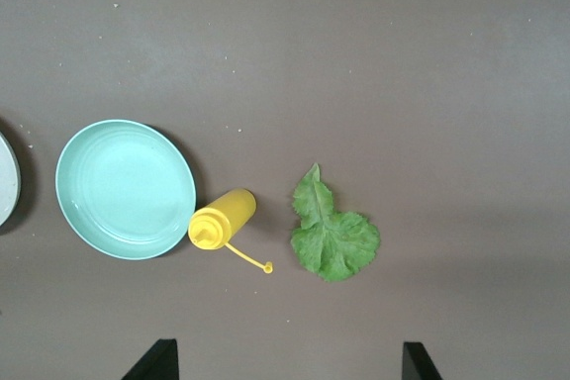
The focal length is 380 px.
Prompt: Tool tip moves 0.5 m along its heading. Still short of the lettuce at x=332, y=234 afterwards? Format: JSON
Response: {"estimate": false}

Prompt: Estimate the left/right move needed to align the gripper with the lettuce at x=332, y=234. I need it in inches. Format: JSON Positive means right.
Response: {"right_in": 1.3}

